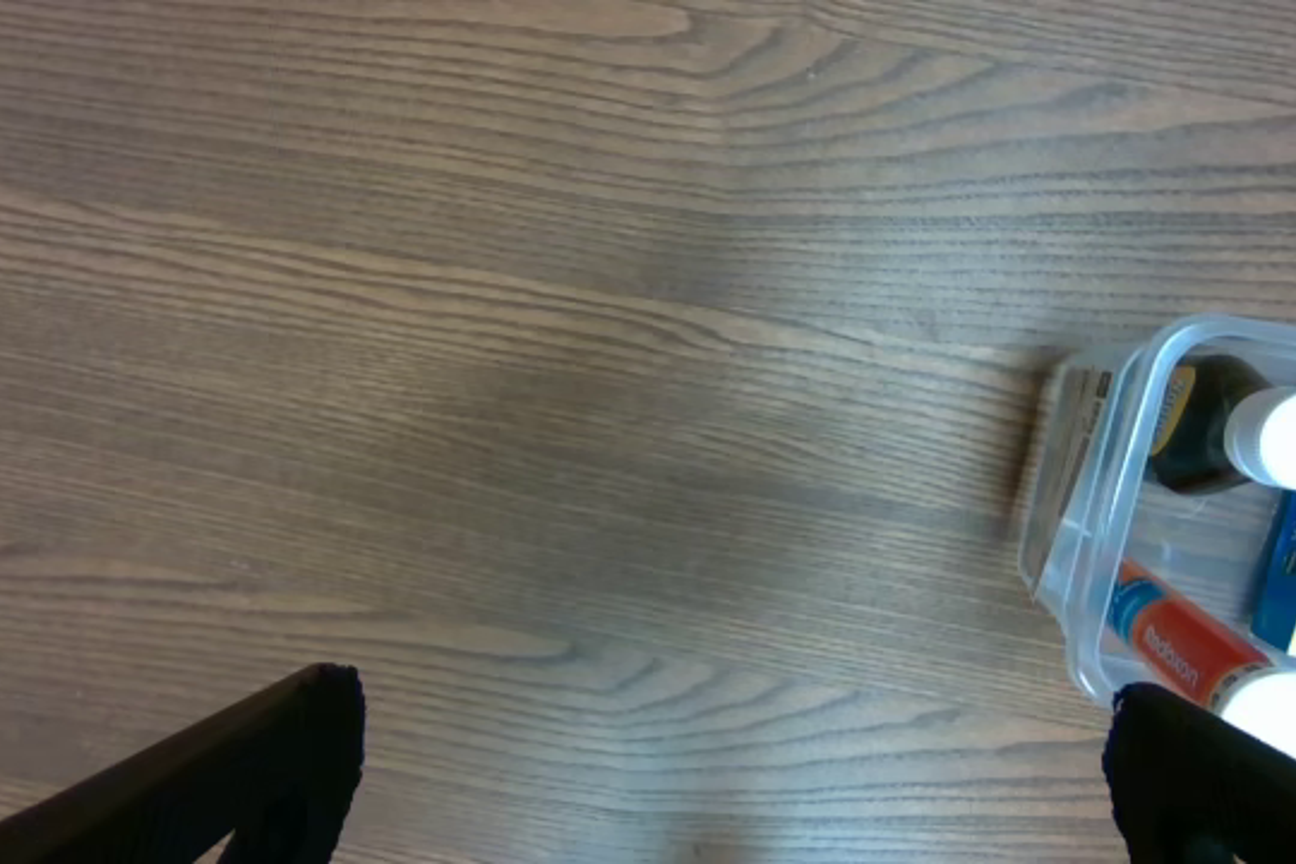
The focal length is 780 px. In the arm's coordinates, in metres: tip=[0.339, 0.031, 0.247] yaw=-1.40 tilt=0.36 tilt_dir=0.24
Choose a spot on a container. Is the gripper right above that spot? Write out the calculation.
Container: pixel (1105, 514)
Spot straight below the gripper: (744, 452)
Gap right in the image ≈ 0.117 m
Gap up in the image ≈ -0.006 m
Image right, in the arm's axes = (cos(yaw), sin(yaw)) = (cos(-1.40), sin(-1.40)) = (0.170, -0.985)
Image up, in the arm's axes = (-sin(yaw), cos(yaw)) = (0.985, 0.170)
Move = gap right × image right + gap up × image up = 0.117 × (0.170, -0.985) + (-0.006) × (0.985, 0.170) = (0.014, -0.116) m
Goal = tip + move = (0.339, 0.031) + (0.014, -0.116) = (0.353, -0.085) m
Distance to move = √(0.014² + (-0.116)²) = 0.117 m
Lined up (within 0.02 m)? 0.117 ≥ 0.02, so no
